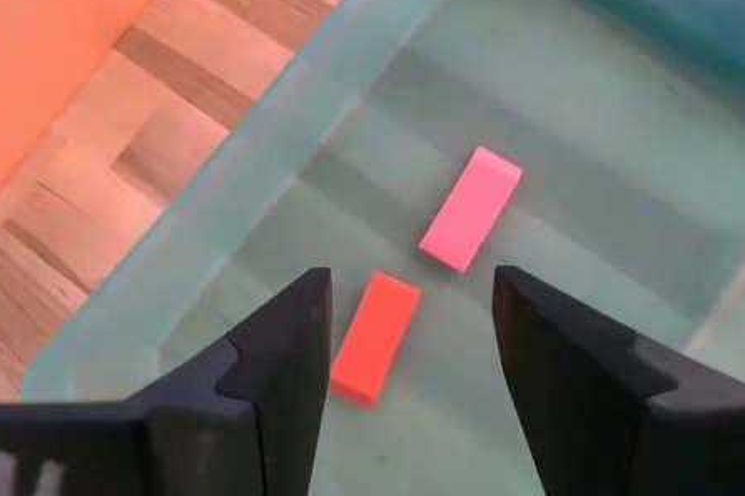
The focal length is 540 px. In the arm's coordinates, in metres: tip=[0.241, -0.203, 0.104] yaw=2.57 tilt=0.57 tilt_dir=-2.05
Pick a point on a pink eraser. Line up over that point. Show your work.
Pink eraser: pixel (471, 207)
Going straight down, the gripper lands at: (411, 298)
Gap right in the picture ≈ 0.024 m
Gap up in the picture ≈ 0.036 m
Picture right, in the arm's axes = (cos(yaw), sin(yaw)) = (cos(2.57), sin(2.57)) = (-0.841, 0.541)
Picture up, in the arm's axes = (-sin(yaw), cos(yaw)) = (-0.541, -0.841)
Move = gap right * picture right + gap up * picture up = 0.024 * (-0.841, 0.541) + 0.036 * (-0.541, -0.841) = (-0.040, -0.017) m
Goal = tip + move = (0.241, -0.203) + (-0.040, -0.017) = (0.201, -0.220) m
Length of the move = sqrt((-0.040)^2 + (-0.017)^2) = 0.043 m
Already lined up (within 0.02 m)? 0.043 >= 0.02, so no
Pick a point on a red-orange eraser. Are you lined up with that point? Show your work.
Red-orange eraser: pixel (375, 336)
Going straight down, the gripper lands at: (411, 298)
Gap right in the picture ≈ -0.014 m
Gap up in the picture ≈ -0.015 m
Picture right, in the arm's axes = (cos(yaw), sin(yaw)) = (cos(2.57), sin(2.57)) = (-0.841, 0.541)
Picture up, in the arm's axes = (-sin(yaw), cos(yaw)) = (-0.541, -0.841)
Move = gap right * picture right + gap up * picture up = -0.014 * (-0.841, 0.541) + (-0.015) * (-0.541, -0.841) = (0.020, 0.005) m
Goal = tip + move = (0.241, -0.203) + (0.020, 0.005) = (0.261, -0.198) m
Length of the move = sqrt(0.020^2 + 0.005^2) = 0.021 m
Lined up (within 0.02 m)? 0.021 >= 0.02, so no
